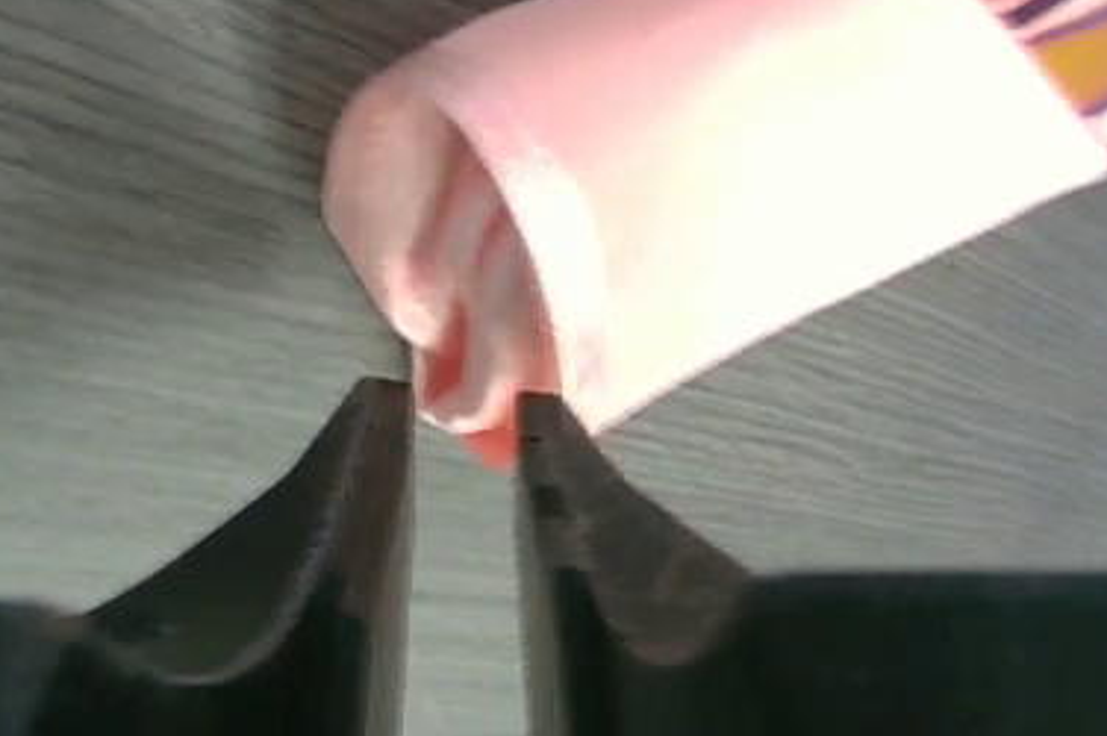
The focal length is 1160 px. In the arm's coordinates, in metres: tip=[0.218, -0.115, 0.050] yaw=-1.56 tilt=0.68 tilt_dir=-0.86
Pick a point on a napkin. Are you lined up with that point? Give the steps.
Napkin: pixel (649, 163)
Going straight down, the gripper lands at: (343, 308)
Error right in the picture ~ 0.022 m
Error up in the picture ~ 0.032 m
Picture right, in the arm's axes = (cos(yaw), sin(yaw)) = (cos(-1.56), sin(-1.56)) = (0.011, -1.000)
Picture up, in the arm's axes = (-sin(yaw), cos(yaw)) = (1.000, 0.011)
Move = error right * picture right + error up * picture up = 0.022 * (0.011, -1.000) + 0.032 * (1.000, 0.011) = (0.032, -0.022) m
New position = tip + move = (0.218, -0.115) + (0.032, -0.022) = (0.250, -0.137) m
Distance to move = sqrt(0.032**2 + (-0.022)**2) = 0.039 m
Lined up (within 0.02 m)? 0.039 >= 0.02, so no
